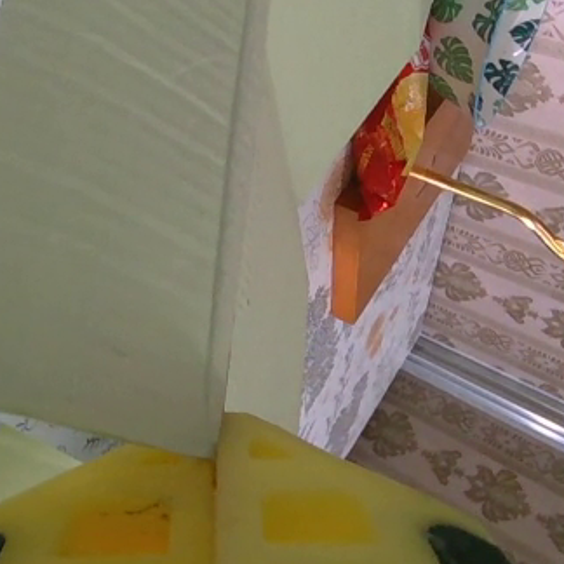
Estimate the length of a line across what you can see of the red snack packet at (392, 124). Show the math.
True size ≈ 9.6 cm
Edge pixels: (360, 205), (427, 42)
Size in the image = √((427 − 360)² + (205 − 42)²) = 176 px
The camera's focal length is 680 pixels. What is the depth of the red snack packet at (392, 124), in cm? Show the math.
Distance = focal length × true size ÷ size in the image = 680 × 9.6 ÷ 176 = 37.1 cm
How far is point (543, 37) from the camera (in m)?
0.56
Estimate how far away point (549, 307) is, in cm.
74.3
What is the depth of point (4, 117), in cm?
8.2
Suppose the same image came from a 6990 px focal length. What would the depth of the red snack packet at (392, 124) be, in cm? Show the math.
Distance = focal length × true size ÷ size in the image = 6990 × 9.6 ÷ 176 = 381.3 cm
